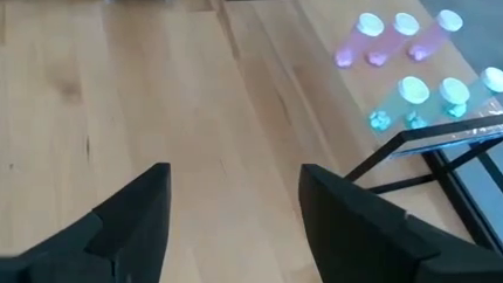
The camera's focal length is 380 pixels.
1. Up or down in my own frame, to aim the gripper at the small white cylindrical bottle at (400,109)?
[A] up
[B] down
B
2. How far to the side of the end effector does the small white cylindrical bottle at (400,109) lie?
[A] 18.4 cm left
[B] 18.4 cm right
B
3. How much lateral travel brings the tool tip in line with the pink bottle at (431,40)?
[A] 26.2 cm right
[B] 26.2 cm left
A
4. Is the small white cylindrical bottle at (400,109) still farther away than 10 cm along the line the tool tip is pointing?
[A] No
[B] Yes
B
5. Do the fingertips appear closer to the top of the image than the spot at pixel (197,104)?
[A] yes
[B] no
B
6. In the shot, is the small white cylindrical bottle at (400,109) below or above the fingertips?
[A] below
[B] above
B
